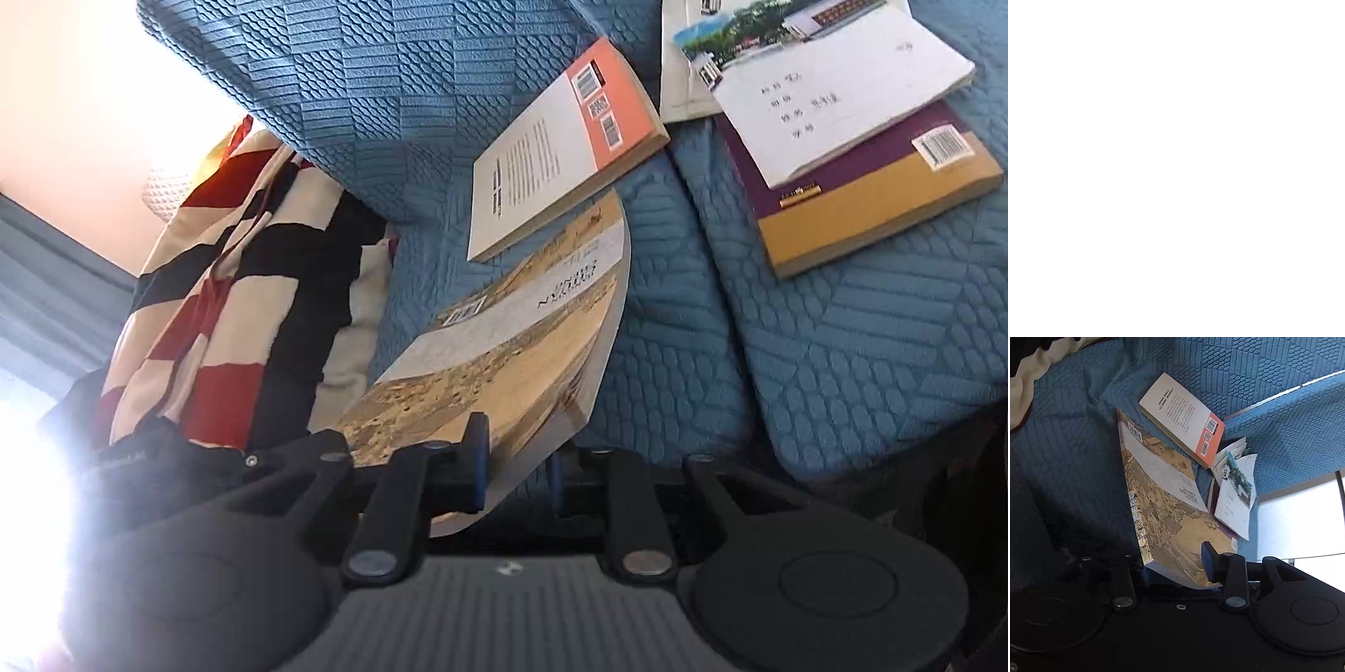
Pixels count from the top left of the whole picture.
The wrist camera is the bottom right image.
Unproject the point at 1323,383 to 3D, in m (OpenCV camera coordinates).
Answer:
(0.338, -0.278, 0.278)

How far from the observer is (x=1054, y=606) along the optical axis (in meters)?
0.05

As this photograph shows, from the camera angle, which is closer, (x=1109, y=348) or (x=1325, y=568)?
(x=1109, y=348)

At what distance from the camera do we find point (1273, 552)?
66.4cm

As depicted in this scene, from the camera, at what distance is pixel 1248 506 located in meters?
0.55

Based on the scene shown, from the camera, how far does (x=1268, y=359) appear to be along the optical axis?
300 mm

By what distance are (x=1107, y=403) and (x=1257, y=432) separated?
0.39 meters

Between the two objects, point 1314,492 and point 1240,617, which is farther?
point 1314,492

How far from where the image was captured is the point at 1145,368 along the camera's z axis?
344 mm

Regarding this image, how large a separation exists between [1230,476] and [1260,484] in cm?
24.0

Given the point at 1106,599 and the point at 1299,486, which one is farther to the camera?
the point at 1299,486

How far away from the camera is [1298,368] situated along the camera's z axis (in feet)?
0.94

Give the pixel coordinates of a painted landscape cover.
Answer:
(1166, 502)

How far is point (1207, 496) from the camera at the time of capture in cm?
44.0

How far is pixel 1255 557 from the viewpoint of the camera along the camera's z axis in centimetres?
59.5

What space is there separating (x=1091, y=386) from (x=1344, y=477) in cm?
86.4

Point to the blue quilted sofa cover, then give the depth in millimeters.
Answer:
(1073, 461), 222 millimeters

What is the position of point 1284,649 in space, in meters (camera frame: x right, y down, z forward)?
(0.029, 0.040, 0.035)

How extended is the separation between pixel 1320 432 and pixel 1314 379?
16.4cm
